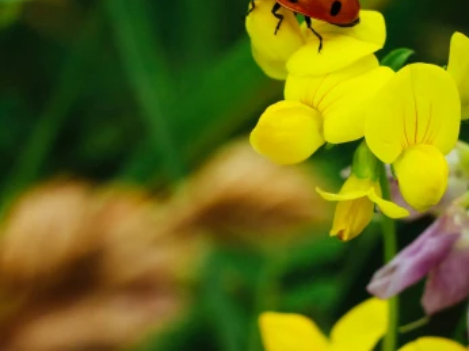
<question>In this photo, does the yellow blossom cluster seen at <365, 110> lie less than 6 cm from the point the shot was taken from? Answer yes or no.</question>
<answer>no</answer>
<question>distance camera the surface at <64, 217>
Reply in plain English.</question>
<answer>Relative to the camera, the surface at <64, 217> sits at a depth of 9.8 cm.</answer>
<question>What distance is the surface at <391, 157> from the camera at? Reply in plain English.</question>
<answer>The z-distance from the camera to the surface at <391, 157> is 9.1 cm.</answer>
